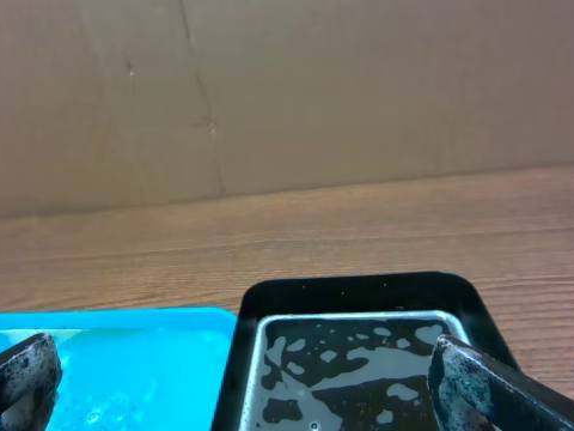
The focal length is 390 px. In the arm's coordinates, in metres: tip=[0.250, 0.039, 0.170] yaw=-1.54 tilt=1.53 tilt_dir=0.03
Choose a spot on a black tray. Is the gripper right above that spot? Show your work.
Black tray: at (395, 293)
Where the gripper would land: below the picture
Gap right in the picture ≈ 0.106 m
Gap up in the picture ≈ 0.202 m
Picture right, in the arm's axes = (cos(yaw), sin(yaw)) = (cos(-1.54), sin(-1.54)) = (0.031, -1.000)
Picture up, in the arm's axes = (-sin(yaw), cos(yaw)) = (1.000, 0.031)
Move = gap right × picture right + gap up × picture up = 0.106 × (0.031, -1.000) + 0.202 × (1.000, 0.031) = (0.205, -0.100) m
Target = tip + move = (0.250, 0.039) + (0.205, -0.100) = (0.455, -0.061) m
Distance to move = √(0.205² + (-0.100)²) = 0.228 m
Lined up (within 0.02 m)? 0.228 ≥ 0.02, so no
